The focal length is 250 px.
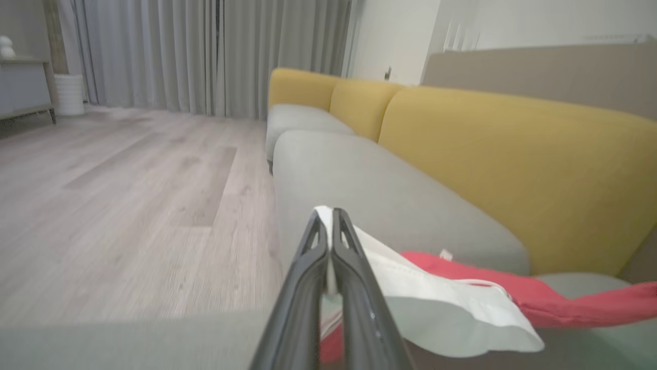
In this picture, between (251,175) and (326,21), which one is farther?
(326,21)

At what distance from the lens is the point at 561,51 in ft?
2.787

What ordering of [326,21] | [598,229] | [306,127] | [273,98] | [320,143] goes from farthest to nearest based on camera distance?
[326,21] → [273,98] → [306,127] → [320,143] → [598,229]

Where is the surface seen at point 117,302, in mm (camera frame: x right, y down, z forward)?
(-569, 287, 655)

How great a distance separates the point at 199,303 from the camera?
70.0 cm

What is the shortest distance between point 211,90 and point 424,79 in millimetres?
2506

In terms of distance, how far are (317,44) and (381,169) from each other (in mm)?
2824

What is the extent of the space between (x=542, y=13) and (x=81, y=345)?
187.5 centimetres

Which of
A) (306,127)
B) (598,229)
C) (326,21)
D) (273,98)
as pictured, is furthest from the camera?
(326,21)

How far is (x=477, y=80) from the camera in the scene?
1217mm

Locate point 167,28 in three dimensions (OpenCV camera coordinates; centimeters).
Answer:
(-174.9, -183.1, 263.2)

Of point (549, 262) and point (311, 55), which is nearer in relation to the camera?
point (549, 262)

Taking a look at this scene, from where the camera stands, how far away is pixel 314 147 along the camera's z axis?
3.361 feet

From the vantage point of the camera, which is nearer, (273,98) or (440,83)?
(440,83)

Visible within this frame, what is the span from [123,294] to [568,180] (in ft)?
3.877

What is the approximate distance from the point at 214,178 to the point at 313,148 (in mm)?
746

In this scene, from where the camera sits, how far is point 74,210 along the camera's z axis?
3.196 feet

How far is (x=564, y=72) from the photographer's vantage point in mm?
842

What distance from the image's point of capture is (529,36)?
47.61 inches

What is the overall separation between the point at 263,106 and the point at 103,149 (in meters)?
1.931

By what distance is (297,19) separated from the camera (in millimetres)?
2879

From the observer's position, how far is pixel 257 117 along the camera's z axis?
325.7 centimetres

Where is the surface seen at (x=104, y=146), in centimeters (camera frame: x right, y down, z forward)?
(-150.9, -33.8, 164.3)
